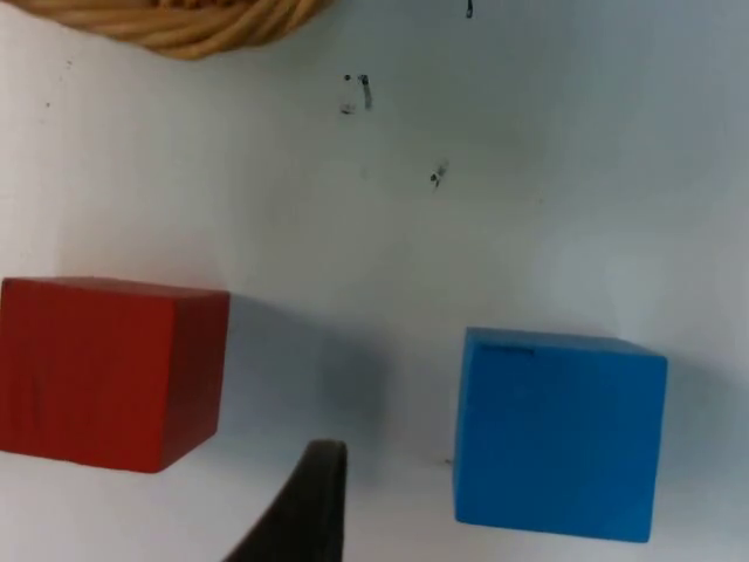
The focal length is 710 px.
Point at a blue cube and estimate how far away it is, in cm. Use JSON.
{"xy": [561, 437], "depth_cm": 18.3}
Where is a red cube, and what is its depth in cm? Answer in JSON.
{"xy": [111, 369], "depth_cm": 19.3}
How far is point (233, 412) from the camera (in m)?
0.243
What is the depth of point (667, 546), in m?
0.230
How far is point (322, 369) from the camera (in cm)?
23.9
